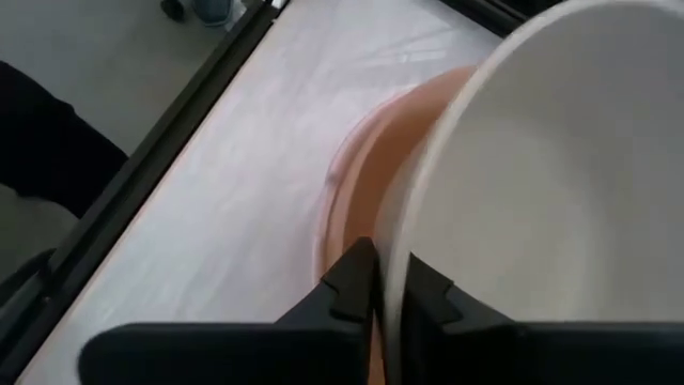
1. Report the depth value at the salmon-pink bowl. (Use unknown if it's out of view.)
12.2 cm
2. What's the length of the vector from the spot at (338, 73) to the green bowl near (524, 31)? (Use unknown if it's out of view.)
unknown
